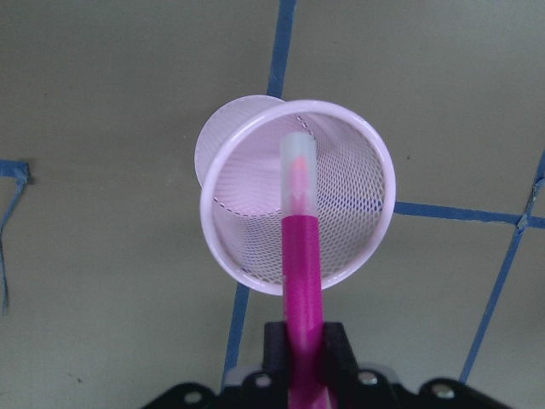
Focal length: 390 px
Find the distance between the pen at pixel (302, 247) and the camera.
Roughly 15.7 centimetres from the viewpoint.

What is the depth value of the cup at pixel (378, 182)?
Maybe 18.6 centimetres.

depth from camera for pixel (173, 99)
Depth: 23.7 centimetres.

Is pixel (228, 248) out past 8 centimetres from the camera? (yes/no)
yes

